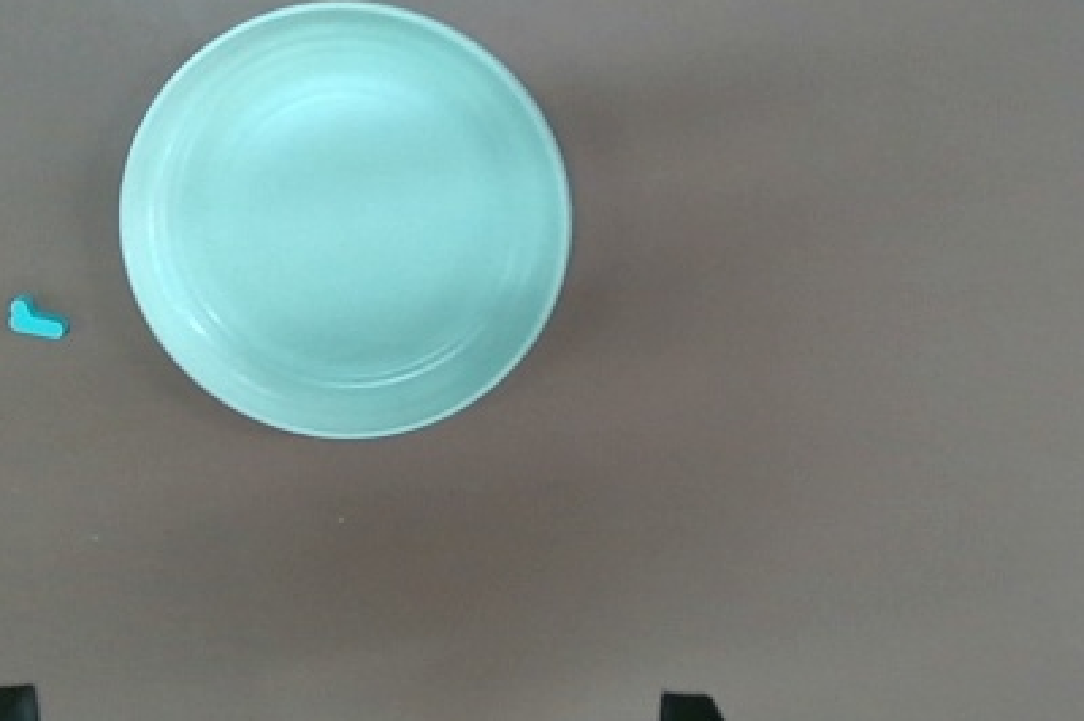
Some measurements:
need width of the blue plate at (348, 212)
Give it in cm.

I'd estimate 19.9 cm.

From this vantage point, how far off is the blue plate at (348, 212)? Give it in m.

Around 0.486 m.

